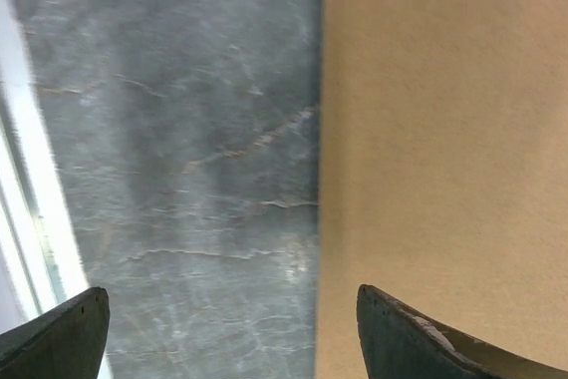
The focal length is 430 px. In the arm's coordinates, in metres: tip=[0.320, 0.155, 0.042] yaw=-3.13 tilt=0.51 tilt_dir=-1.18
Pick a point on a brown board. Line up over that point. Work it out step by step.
Brown board: at (485, 154)
Going straight down, the gripper lands at: (247, 253)
Gap right in the picture ≈ 0.083 m
Gap up in the picture ≈ 0.044 m
Picture right, in the arm's axes = (cos(yaw), sin(yaw)) = (cos(-3.13), sin(-3.13)) = (-1.000, -0.012)
Picture up, in the arm's axes = (-sin(yaw), cos(yaw)) = (0.012, -1.000)
Move = gap right × picture right + gap up × picture up = 0.083 × (-1.000, -0.012) + 0.044 × (0.012, -1.000) = (-0.082, -0.045) m
Goal = tip + move = (0.320, 0.155) + (-0.082, -0.045) = (0.238, 0.110) m
Distance to move = √((-0.082)² + (-0.045)²) = 0.094 m
Lined up to begin with (within 0.02 m)? 0.094 ≥ 0.02, so no
